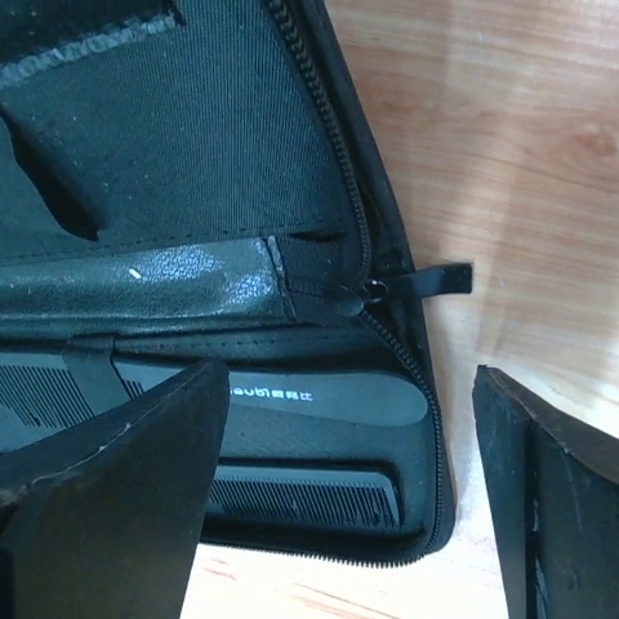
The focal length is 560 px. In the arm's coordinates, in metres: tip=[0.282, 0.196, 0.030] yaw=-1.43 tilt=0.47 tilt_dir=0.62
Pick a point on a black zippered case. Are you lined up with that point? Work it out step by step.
Black zippered case: pixel (116, 212)
Where the gripper would land: (353, 364)
Error right in the image ≈ -0.062 m
Error up in the image ≈ 0.041 m
Image right, in the arm's axes = (cos(yaw), sin(yaw)) = (cos(-1.43), sin(-1.43)) = (0.140, -0.990)
Image up, in the arm's axes = (-sin(yaw), cos(yaw)) = (0.990, 0.140)
Move = error right × image right + error up × image up = -0.062 × (0.140, -0.990) + 0.041 × (0.990, 0.140) = (0.032, 0.067) m
New position = tip + move = (0.282, 0.196) + (0.032, 0.067) = (0.314, 0.263) m
Length of the move = √(0.032² + 0.067²) = 0.074 m
Lined up (within 0.02 m)? 0.074 ≥ 0.02, so no
